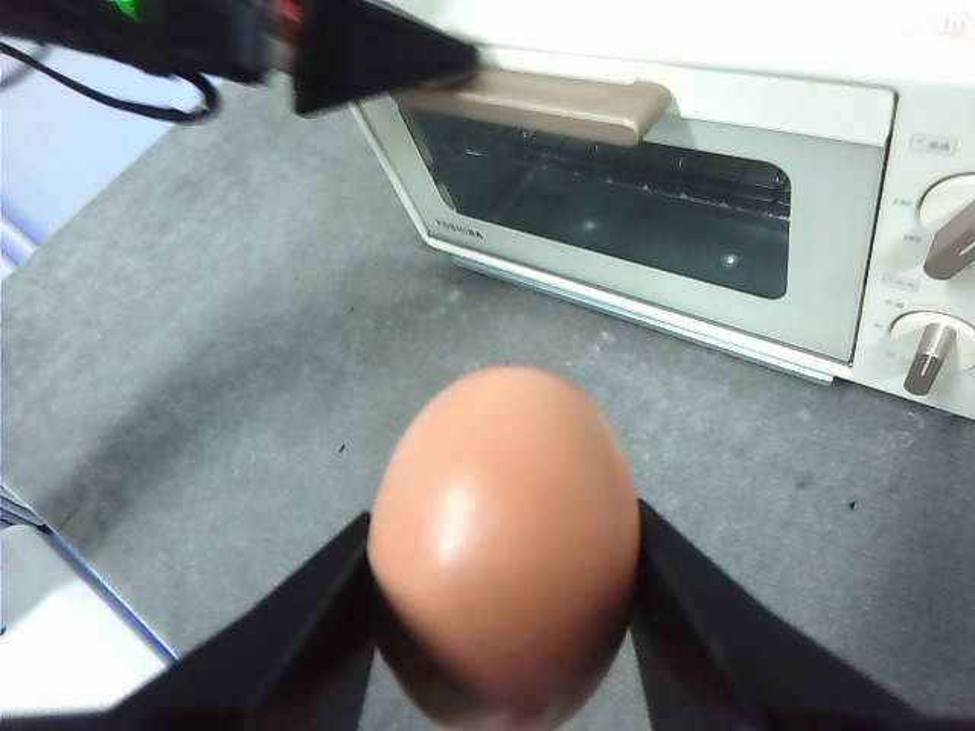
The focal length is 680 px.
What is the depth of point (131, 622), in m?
0.431
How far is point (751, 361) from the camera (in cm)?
40.2
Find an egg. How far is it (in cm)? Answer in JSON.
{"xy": [506, 524], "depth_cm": 8.9}
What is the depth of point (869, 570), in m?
0.324
